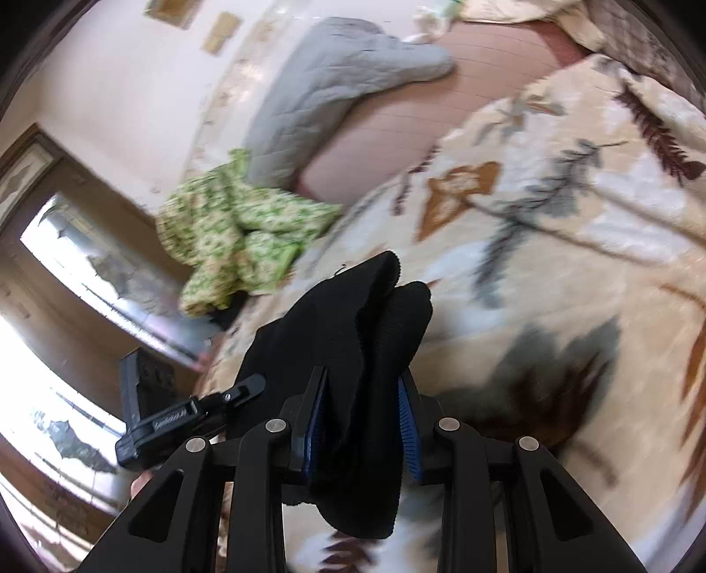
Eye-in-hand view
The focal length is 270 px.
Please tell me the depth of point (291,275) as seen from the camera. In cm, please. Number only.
58.1
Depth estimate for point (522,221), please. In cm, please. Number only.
19.5
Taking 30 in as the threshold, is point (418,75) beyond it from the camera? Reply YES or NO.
NO
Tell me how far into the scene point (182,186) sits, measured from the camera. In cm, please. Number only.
59.0
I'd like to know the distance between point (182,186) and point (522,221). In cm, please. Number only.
79.4
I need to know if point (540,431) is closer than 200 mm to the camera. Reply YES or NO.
YES
